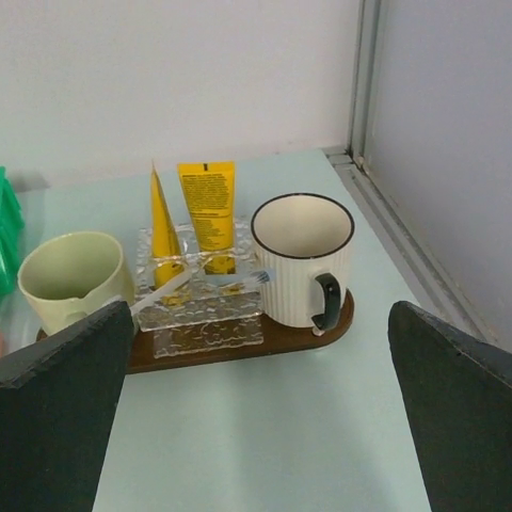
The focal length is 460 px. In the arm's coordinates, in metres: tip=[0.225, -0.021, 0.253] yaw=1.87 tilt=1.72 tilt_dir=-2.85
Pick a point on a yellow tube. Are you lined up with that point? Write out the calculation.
Yellow tube: at (207, 178)
Going straight down, the gripper lands: below the picture
Offset right in the picture ≈ -0.049 m
Offset up in the picture ≈ 0.216 m
Picture right, in the arm's axes = (cos(yaw), sin(yaw)) = (cos(1.87), sin(1.87)) = (-0.295, 0.956)
Picture up, in the arm's axes = (-sin(yaw), cos(yaw)) = (-0.956, -0.295)
Move = offset right * picture right + offset up * picture up = -0.049 * (-0.295, 0.956) + 0.216 * (-0.956, -0.295) = (-0.192, -0.111) m
Target = tip + move = (0.225, -0.021) + (-0.192, -0.111) = (0.033, -0.132) m
Length of the move = sqrt((-0.192)^2 + (-0.111)^2) = 0.222 m
Lined up (within 0.02 m)? 0.222 >= 0.02, so no
